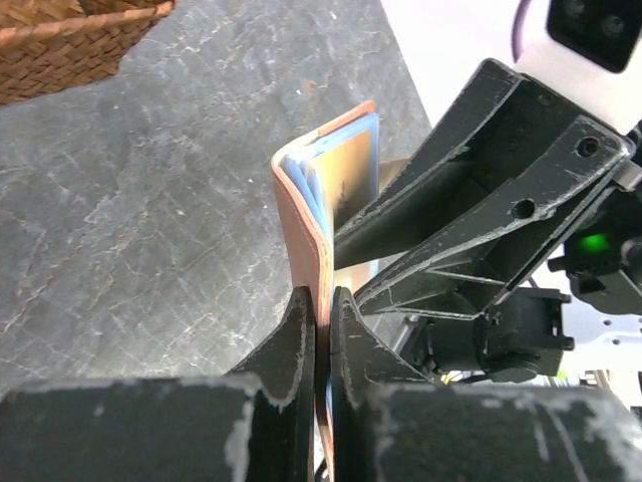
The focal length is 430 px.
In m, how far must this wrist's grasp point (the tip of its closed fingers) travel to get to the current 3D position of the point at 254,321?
0.184

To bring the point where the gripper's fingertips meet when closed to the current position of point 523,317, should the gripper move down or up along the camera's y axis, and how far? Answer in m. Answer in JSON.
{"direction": "down", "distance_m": 0.054}

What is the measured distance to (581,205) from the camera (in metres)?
0.174

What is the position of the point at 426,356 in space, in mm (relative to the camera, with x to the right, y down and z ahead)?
(117, 128, 475)

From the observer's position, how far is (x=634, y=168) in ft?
0.560

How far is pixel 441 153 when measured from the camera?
0.614 feet

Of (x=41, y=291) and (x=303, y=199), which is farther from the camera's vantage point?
(x=41, y=291)

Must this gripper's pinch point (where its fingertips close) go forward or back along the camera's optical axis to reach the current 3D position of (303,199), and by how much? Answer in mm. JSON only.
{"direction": "back", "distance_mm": 19}

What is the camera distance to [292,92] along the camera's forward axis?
0.410 m

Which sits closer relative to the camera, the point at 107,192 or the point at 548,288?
the point at 107,192

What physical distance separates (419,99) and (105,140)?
19.34 inches

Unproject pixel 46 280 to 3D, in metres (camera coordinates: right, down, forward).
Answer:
(-0.141, 0.020, 0.224)

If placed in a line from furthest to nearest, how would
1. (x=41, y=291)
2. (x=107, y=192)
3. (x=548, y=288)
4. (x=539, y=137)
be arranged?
(x=548, y=288) → (x=107, y=192) → (x=41, y=291) → (x=539, y=137)

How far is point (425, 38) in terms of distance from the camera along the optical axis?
24.64 inches

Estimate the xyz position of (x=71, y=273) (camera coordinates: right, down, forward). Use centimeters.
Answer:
(-13.3, 1.7, 23.4)

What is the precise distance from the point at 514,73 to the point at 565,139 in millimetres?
37

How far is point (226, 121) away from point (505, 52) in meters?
0.445

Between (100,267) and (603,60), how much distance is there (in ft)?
0.875

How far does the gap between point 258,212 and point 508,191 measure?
0.706 ft

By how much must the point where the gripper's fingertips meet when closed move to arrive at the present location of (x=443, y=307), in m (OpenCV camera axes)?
(0.056, 0.012, 0.052)

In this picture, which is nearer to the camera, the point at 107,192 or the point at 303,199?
the point at 303,199

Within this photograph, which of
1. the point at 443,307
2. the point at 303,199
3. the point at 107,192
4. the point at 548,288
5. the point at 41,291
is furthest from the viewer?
the point at 548,288

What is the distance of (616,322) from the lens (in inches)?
14.90

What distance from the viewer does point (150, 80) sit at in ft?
0.966

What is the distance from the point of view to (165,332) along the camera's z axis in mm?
267

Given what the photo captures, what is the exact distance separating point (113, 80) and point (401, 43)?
0.478m

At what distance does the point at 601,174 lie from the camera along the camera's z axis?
0.163m
